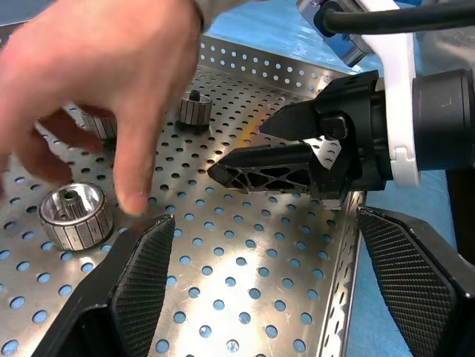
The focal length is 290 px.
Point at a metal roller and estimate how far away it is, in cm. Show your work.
Position in the image: (75, 212)
Opposite edges: (63, 186), (89, 247)
Span in pixels = √((89 − 63)² + (247 − 186)²) = 66 px
Actual span ≈ 3.9 cm
Distance from the camera = focal length × actual span ÷ span in pixels = 290 × 3.9 ÷ 66 = 17.1 cm
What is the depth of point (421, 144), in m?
0.132
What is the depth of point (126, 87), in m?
0.132
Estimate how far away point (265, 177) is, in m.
0.166
